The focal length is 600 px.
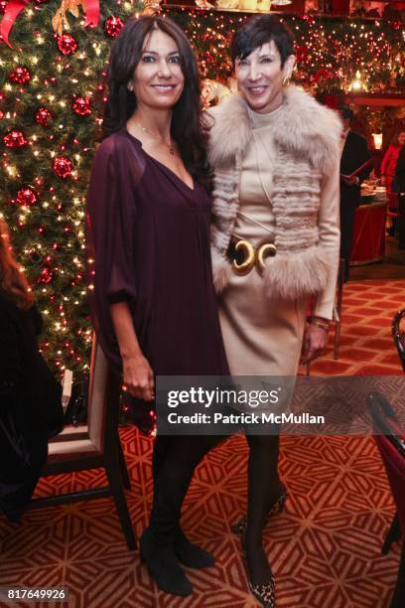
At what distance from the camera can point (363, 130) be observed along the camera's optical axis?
12508 mm

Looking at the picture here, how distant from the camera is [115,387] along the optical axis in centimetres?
212

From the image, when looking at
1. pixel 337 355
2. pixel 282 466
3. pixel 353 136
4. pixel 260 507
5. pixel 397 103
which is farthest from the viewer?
pixel 397 103

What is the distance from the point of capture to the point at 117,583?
6.91 ft

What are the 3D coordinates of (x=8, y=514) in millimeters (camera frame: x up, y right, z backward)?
(-726, -671, -2086)

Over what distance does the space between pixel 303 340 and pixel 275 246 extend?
1.25ft

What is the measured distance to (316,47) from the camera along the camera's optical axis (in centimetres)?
748

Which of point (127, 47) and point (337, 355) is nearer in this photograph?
point (127, 47)

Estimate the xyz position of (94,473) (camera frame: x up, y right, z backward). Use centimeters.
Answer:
(-81, -52, -289)

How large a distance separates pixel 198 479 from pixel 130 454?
1.40 feet

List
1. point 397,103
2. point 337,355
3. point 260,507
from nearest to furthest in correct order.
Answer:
point 260,507, point 337,355, point 397,103

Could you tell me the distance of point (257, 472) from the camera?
202cm

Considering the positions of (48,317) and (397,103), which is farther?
(397,103)

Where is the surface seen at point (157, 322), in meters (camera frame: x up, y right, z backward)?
(-0.05, -0.13, -1.75)

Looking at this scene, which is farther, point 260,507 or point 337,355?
point 337,355

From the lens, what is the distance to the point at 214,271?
187cm

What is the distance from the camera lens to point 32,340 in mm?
2102

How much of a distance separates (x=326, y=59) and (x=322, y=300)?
6528mm

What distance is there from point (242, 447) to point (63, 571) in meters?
1.22

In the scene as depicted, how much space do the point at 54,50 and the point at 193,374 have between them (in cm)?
192

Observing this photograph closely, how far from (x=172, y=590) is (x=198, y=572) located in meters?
0.15

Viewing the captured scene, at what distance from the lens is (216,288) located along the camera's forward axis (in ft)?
6.18

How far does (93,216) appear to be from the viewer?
5.54ft
